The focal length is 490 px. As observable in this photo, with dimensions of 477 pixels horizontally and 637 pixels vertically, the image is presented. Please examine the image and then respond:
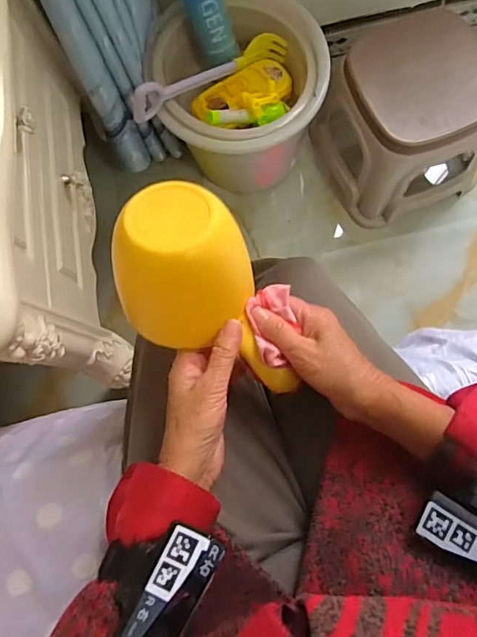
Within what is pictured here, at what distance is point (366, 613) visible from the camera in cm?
23.4

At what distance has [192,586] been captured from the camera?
283 millimetres

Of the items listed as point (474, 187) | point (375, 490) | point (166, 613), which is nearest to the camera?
point (166, 613)

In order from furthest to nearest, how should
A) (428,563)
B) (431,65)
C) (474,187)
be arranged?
(474,187), (431,65), (428,563)

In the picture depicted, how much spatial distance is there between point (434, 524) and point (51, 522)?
1.104 feet

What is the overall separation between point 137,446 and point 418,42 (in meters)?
0.780

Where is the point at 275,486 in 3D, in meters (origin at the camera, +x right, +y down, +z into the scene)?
(0.031, 0.136, 0.399)

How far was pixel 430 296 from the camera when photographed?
0.974 metres

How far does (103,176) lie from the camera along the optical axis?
3.421ft

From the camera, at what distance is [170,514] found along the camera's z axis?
0.318m

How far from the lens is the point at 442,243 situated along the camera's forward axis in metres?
0.977

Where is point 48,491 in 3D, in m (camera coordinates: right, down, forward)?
(-0.175, 0.160, 0.470)

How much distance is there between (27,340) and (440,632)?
0.428 meters

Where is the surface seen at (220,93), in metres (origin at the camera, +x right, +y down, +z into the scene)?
(-0.031, -0.396, 0.852)

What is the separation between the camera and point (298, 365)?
360 mm

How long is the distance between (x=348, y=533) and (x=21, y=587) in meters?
0.300

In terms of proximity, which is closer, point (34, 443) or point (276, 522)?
point (276, 522)

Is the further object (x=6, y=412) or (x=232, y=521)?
(x=6, y=412)

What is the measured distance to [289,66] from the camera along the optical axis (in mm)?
867

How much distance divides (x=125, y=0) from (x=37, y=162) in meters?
0.277

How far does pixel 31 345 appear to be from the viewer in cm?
50.6

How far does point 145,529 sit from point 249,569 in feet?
0.263
